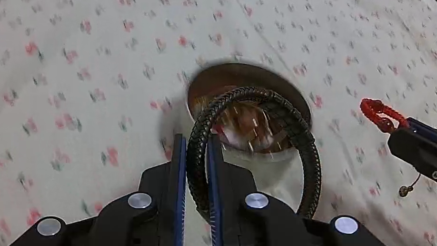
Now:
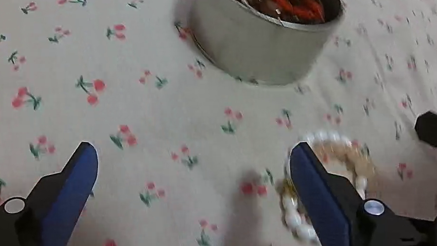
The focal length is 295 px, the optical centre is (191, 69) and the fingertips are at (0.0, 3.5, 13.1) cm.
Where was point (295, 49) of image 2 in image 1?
[266, 174]
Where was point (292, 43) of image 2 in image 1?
[263, 170]
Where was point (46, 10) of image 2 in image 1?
[46, 132]
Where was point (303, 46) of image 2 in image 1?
[272, 169]
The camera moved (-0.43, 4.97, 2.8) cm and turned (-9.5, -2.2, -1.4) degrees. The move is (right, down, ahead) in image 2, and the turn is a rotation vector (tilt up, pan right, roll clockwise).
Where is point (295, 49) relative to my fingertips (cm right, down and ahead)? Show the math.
Same point in image 1: (266, 174)
Lens distortion: too large to triangulate
Depth by eye ≈ 16.1 cm
Right of the camera ≈ 6.0 cm
Down from the camera ≈ -1.1 cm
Offset = (right, down, depth) − fingertips = (6.0, -1.1, 16.1) − (0.0, 3.5, 13.1) = (6.0, -4.6, 3.0) cm
Between the fingers? no
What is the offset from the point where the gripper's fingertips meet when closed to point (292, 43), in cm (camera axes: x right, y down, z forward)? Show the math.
Same point in image 1: (263, 170)
Lens distortion: too large to triangulate
Depth by eye ≈ 15.6 cm
Right of the camera ≈ 5.6 cm
Down from the camera ≈ -1.4 cm
Offset = (right, down, depth) − fingertips = (5.6, -1.4, 15.6) − (0.0, 3.5, 13.1) = (5.6, -4.9, 2.5) cm
Between the fingers? no
